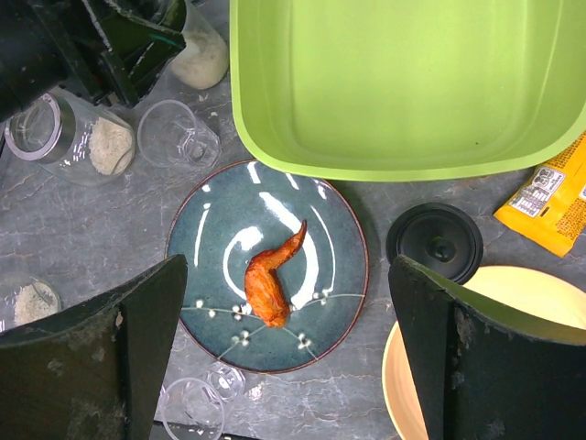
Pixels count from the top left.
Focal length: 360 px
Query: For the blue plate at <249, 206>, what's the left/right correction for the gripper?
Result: left 1.6 in
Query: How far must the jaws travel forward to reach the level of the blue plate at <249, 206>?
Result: about 6.7 in
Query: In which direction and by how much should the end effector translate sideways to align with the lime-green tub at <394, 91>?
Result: right 4.2 in
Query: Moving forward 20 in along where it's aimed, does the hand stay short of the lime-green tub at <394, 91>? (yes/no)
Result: no
